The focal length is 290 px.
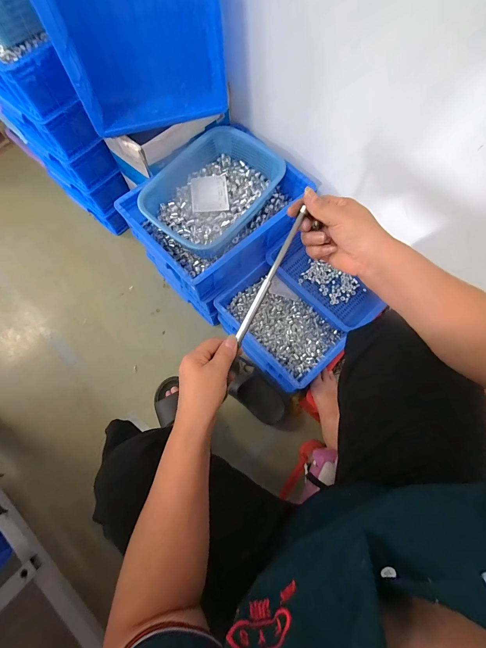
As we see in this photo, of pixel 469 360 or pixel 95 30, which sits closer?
pixel 469 360

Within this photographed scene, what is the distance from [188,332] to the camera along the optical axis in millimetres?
937

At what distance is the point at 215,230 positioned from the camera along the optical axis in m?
0.712

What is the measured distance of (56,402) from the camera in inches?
32.92

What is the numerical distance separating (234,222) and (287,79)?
312 millimetres

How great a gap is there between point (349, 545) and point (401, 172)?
65.3cm

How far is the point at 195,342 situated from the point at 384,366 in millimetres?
619

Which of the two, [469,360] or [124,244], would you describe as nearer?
[469,360]

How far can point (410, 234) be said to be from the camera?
66.3 centimetres

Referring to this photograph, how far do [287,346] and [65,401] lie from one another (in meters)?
0.651

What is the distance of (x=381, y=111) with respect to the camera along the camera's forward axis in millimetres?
554

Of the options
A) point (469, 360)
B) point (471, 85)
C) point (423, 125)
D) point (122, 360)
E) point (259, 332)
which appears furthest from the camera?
point (122, 360)

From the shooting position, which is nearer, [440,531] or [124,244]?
[440,531]

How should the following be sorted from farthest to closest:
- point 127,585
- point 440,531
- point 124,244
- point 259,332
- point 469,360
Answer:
point 124,244
point 259,332
point 469,360
point 127,585
point 440,531

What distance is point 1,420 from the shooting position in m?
0.818

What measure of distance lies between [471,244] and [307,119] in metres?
0.441

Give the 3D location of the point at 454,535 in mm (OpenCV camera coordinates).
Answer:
(154, 153, 212)

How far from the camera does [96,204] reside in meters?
0.911

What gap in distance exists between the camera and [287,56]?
59.5cm

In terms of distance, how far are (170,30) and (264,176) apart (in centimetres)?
34.8

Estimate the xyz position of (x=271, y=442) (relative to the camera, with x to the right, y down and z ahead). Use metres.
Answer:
(0.079, 0.331, 0.819)

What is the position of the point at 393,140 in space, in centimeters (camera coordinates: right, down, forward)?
(29.4, -35.8, 56.9)

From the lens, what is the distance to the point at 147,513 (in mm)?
312
